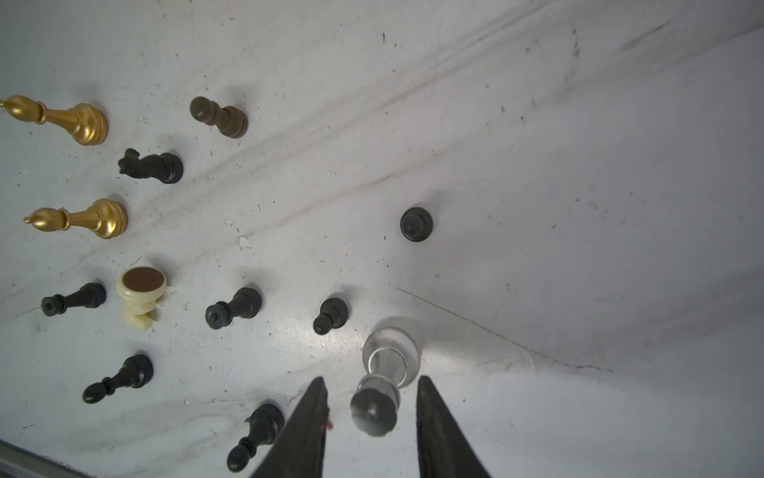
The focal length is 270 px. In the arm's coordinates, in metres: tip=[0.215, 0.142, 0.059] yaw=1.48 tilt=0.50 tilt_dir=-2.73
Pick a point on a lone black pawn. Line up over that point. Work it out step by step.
Lone black pawn: pixel (416, 222)
Going straight down, the gripper lands at: (375, 385)
Error right in the picture: about 0.011 m
Error up in the picture: about 0.057 m
Picture right, in the arm's axes = (cos(yaw), sin(yaw)) = (cos(1.48), sin(1.48)) = (0.091, 0.996)
Picture up, in the arm's axes = (-sin(yaw), cos(yaw)) = (-0.996, 0.091)
Move = error right * picture right + error up * picture up = 0.011 * (0.091, 0.996) + 0.057 * (-0.996, 0.091) = (-0.056, 0.016) m
Goal = tip + move = (0.215, 0.142) + (-0.056, 0.016) = (0.159, 0.158) m
Distance to move = sqrt((-0.056)^2 + 0.016^2) = 0.058 m
Already lined up (within 0.02 m)? 0.058 >= 0.02, so no
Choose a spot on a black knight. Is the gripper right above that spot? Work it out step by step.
Black knight: pixel (151, 165)
Going straight down, the gripper lands at: (375, 385)
Error right in the picture: about -0.137 m
Error up in the picture: about 0.087 m
Picture right, in the arm's axes = (cos(yaw), sin(yaw)) = (cos(1.48), sin(1.48)) = (0.091, 0.996)
Picture up, in the arm's axes = (-sin(yaw), cos(yaw)) = (-0.996, 0.091)
Move = error right * picture right + error up * picture up = -0.137 * (0.091, 0.996) + 0.087 * (-0.996, 0.091) = (-0.099, -0.129) m
Goal = tip + move = (0.215, 0.142) + (-0.099, -0.129) = (0.116, 0.013) m
Distance to move = sqrt((-0.099)^2 + (-0.129)^2) = 0.163 m
Lined up (within 0.02 m)? 0.163 >= 0.02, so no
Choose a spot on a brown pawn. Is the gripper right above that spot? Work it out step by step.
Brown pawn: pixel (219, 116)
Going straight down, the gripper lands at: (375, 385)
Error right in the picture: about -0.089 m
Error up in the picture: about 0.107 m
Picture right, in the arm's axes = (cos(yaw), sin(yaw)) = (cos(1.48), sin(1.48)) = (0.091, 0.996)
Picture up, in the arm's axes = (-sin(yaw), cos(yaw)) = (-0.996, 0.091)
Move = error right * picture right + error up * picture up = -0.089 * (0.091, 0.996) + 0.107 * (-0.996, 0.091) = (-0.115, -0.079) m
Goal = tip + move = (0.215, 0.142) + (-0.115, -0.079) = (0.100, 0.063) m
Distance to move = sqrt((-0.115)^2 + (-0.079)^2) = 0.140 m
Lined up (within 0.02 m)? 0.140 >= 0.02, so no
